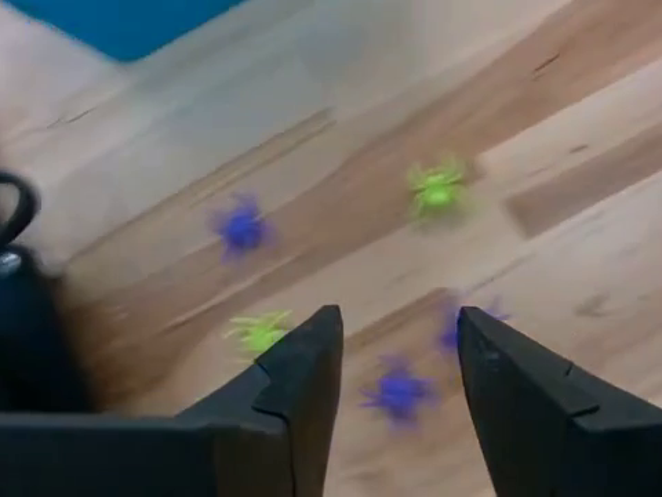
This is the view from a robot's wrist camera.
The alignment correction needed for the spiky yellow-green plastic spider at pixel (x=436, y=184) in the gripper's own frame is 2.2 cm to the right and 1.5 cm up.
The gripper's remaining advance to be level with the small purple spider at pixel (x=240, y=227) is 10.7 cm.
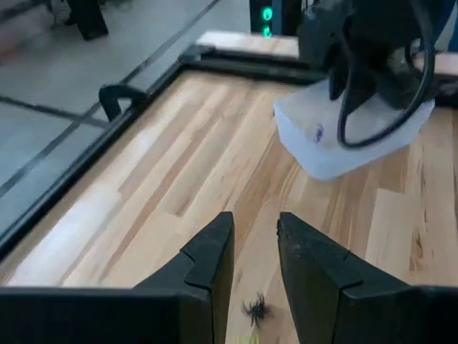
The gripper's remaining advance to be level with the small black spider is 15.3 cm.
